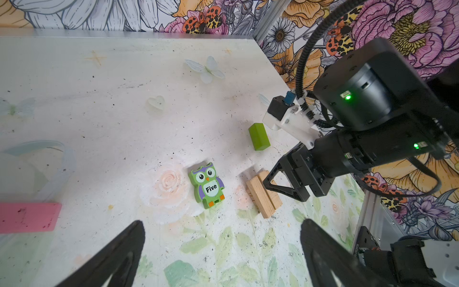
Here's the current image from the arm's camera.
- How far are the pink block near (37, 220) and the lime-green block near (257, 130) from each other?
- Looks like 38.5 centimeters.
- Judging by the image, how wide do you think the owl block near (208, 183) is?
- Approximately 5.4 centimeters.
- What's the distance from my viewpoint to the pink block near (37, 220)?
- Estimated at 18.5 centimeters.
- Camera-wise, the owl block near (208, 183) or the lime-green block near (257, 130), which is closer?
- The owl block, by the look of it.
